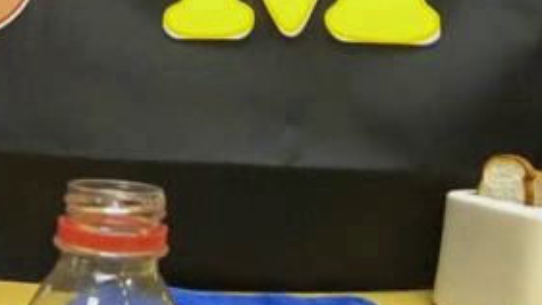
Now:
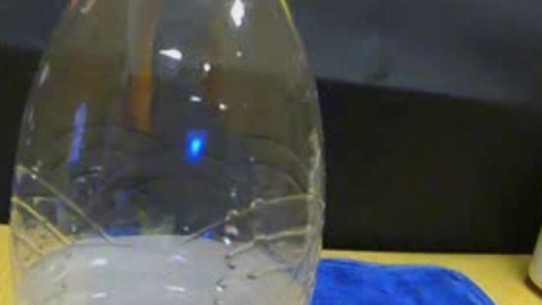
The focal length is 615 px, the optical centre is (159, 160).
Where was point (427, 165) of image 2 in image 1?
[339, 221]
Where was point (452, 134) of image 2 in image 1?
[355, 196]
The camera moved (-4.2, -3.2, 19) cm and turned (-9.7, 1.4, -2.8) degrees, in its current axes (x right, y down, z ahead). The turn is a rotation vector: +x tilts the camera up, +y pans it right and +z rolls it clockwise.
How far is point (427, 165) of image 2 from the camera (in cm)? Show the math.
Same point in image 1: (339, 221)
Lens distortion: too large to triangulate
Depth by eye ≈ 48.6 cm
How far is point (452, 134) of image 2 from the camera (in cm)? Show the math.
Same point in image 1: (355, 196)
Lens distortion: too large to triangulate
Depth by eye ≈ 47.4 cm
